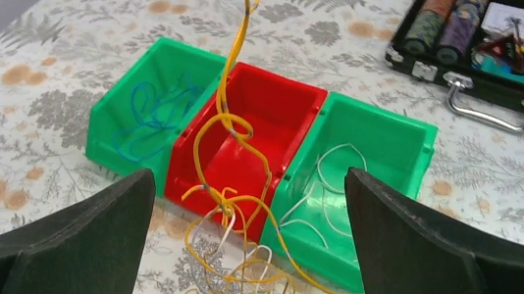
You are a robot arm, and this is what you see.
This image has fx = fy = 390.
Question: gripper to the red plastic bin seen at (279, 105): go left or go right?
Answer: From what I can see, right.

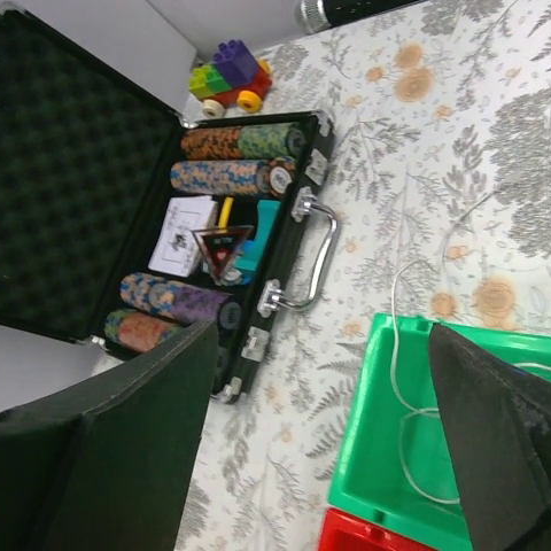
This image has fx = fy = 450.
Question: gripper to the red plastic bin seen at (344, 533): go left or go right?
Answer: From what I can see, right.

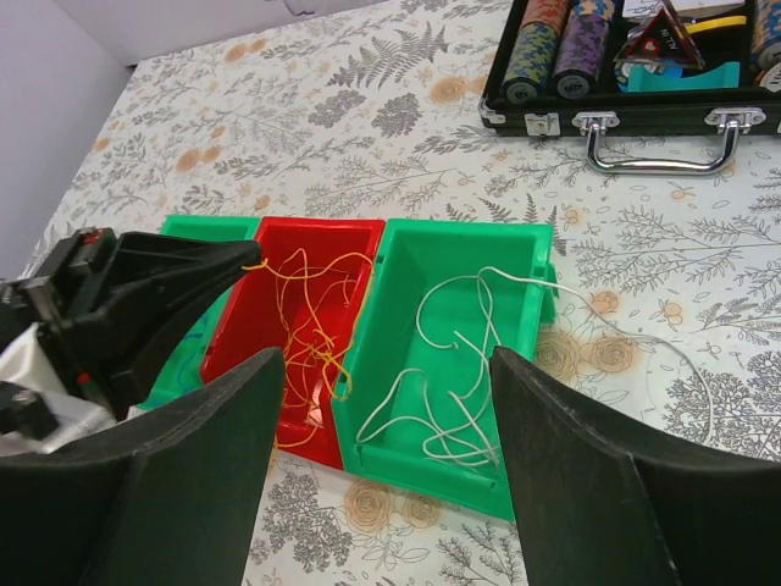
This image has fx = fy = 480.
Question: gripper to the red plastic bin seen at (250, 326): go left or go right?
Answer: From what I can see, left.

